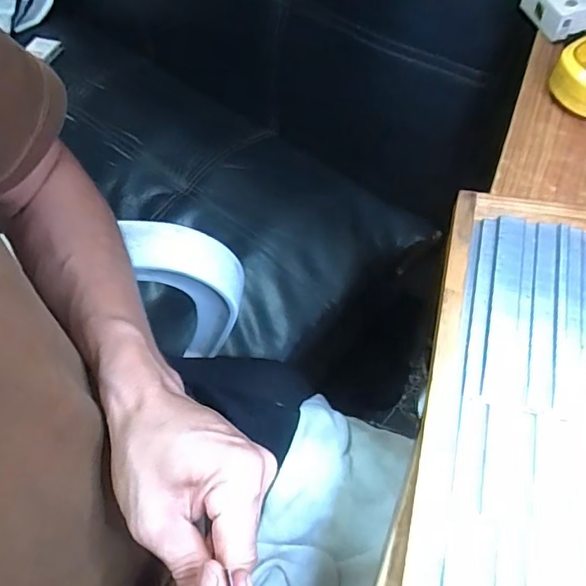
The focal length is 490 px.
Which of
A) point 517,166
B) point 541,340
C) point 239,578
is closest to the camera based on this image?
point 239,578

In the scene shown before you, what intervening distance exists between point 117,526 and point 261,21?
81.7 centimetres

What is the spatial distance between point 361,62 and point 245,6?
245 mm

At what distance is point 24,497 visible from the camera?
0.231 meters

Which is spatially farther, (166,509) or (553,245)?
(553,245)

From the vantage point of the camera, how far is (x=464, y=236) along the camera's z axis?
1.042 feet

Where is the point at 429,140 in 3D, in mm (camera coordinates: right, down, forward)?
(217, -240, 804)

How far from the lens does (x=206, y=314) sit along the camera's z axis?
563mm

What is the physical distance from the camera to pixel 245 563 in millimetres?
235

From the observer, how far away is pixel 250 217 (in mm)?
812

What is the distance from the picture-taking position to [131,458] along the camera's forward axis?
0.253m

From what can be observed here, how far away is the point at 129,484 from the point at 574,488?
235 mm

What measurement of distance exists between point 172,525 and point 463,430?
165 millimetres

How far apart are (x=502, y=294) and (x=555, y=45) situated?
26.1cm

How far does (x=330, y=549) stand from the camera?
1.357 feet

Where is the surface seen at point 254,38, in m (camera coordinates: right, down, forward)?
(-0.066, -0.432, 0.884)

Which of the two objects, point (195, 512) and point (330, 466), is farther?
point (330, 466)

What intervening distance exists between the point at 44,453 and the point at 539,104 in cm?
42.6

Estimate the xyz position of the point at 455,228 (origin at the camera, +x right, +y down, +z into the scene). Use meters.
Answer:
(0.106, -0.041, 0.323)

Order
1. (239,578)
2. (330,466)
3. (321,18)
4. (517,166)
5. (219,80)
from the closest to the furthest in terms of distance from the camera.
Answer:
(239,578) < (517,166) < (330,466) < (321,18) < (219,80)

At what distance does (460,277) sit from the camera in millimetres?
305

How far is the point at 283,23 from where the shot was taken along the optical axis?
82.4 centimetres

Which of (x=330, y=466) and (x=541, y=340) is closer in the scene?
(x=541, y=340)
